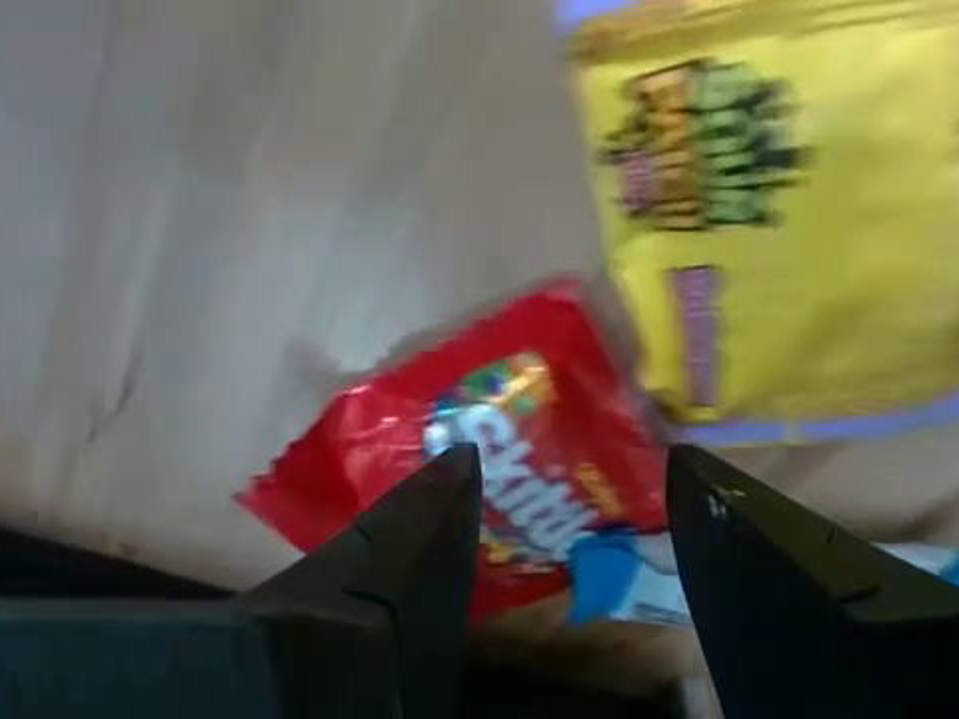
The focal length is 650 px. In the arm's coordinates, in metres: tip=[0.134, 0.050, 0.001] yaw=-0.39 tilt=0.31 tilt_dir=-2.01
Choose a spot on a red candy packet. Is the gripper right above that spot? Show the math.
Red candy packet: at (564, 410)
Spot straight below the gripper: (578, 435)
Error right in the picture ~ -0.002 m
Error up in the picture ~ 0.006 m
Picture right, in the arm's axes = (cos(yaw), sin(yaw)) = (cos(-0.39), sin(-0.39)) = (0.925, -0.380)
Picture up, in the arm's axes = (-sin(yaw), cos(yaw)) = (0.380, 0.925)
Move = error right * picture right + error up * picture up = -0.002 * (0.925, -0.380) + 0.006 * (0.380, 0.925) = (0.000, 0.006) m
Goal = tip + move = (0.134, 0.050) + (0.000, 0.006) = (0.134, 0.056) m
Distance to move = sqrt(0.000**2 + 0.006**2) = 0.006 m
Lined up (within 0.02 m)? 0.006 < 0.02, so yes
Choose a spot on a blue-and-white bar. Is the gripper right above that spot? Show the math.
Blue-and-white bar: at (632, 580)
Spot straight below the gripper: (578, 435)
Error right in the picture ~ 0.015 m
Error up in the picture ~ -0.044 m
Picture right, in the arm's axes = (cos(yaw), sin(yaw)) = (cos(-0.39), sin(-0.39)) = (0.925, -0.380)
Picture up, in the arm's axes = (-sin(yaw), cos(yaw)) = (0.380, 0.925)
Move = error right * picture right + error up * picture up = 0.015 * (0.925, -0.380) + (-0.044) * (0.380, 0.925) = (-0.003, -0.046) m
Goal = tip + move = (0.134, 0.050) + (-0.003, -0.046) = (0.131, 0.004) m
Distance to move = sqrt((-0.003)**2 + (-0.046)**2) = 0.046 m
Lined up (within 0.02 m)? 0.046 >= 0.02, so no
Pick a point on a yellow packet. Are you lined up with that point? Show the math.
Yellow packet: at (818, 220)
Spot straight below the gripper: (578, 435)
Error right in the picture ~ 0.029 m
Error up in the picture ~ 0.045 m
Picture right, in the arm's axes = (cos(yaw), sin(yaw)) = (cos(-0.39), sin(-0.39)) = (0.925, -0.380)
Picture up, in the arm's axes = (-sin(yaw), cos(yaw)) = (0.380, 0.925)
Move = error right * picture right + error up * picture up = 0.029 * (0.925, -0.380) + 0.045 * (0.380, 0.925) = (0.044, 0.031) m
Goal = tip + move = (0.134, 0.050) + (0.044, 0.031) = (0.178, 0.081) m
Distance to move = sqrt(0.044**2 + 0.031**2) = 0.054 m
Lined up (within 0.02 m)? 0.054 >= 0.02, so no
